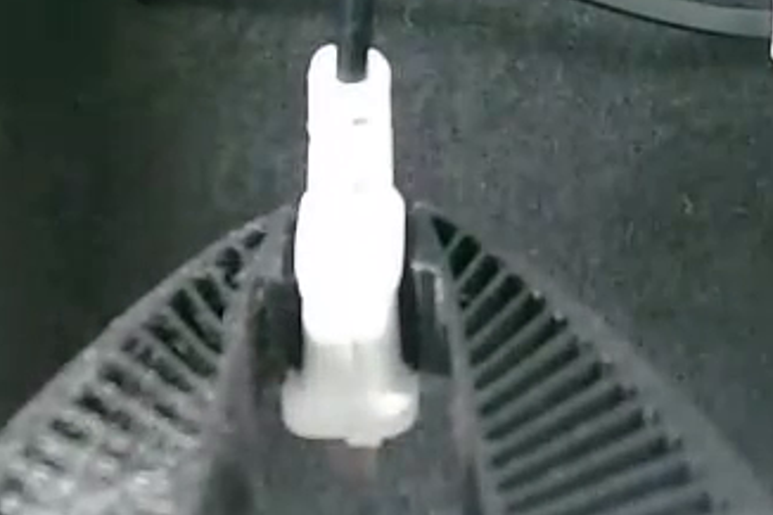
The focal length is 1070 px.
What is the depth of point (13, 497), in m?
0.09
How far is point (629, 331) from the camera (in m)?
0.17
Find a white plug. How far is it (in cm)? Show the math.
Location: (352, 395)
Edge pixels: (294, 243), (403, 252)
Size in the image = √((403 − 294)² + (252 − 243)²) = 109 px
Physical size ≈ 1.2 cm
Distance = focal length × physical size ÷ size in the image = 1070 × 1.2 ÷ 109 = 11.8 cm
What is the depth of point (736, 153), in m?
0.18
